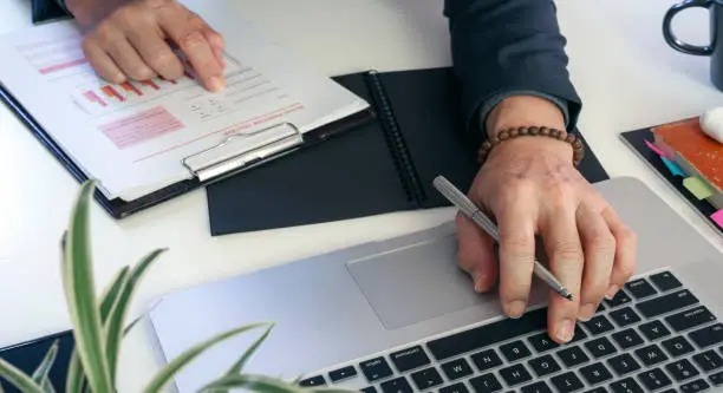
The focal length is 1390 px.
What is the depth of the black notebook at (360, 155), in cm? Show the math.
Opposite edges: (206, 188), (477, 153)
Actual size ~ 20.5 cm
Apparent size = sqrt((477 - 206)**2 + (188 - 153)**2) = 273 px
Depth = focal length * actual size / apparent size = 1390 * 20.5 / 273 = 104.4 cm
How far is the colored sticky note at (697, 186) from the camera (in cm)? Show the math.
Opposite edges: (685, 177), (708, 197)
Actual size ~ 2.3 cm
Apparent size = sqrt((708 - 685)**2 + (197 - 177)**2) = 30 px
Depth = focal length * actual size / apparent size = 1390 * 2.3 / 30 = 106.6 cm
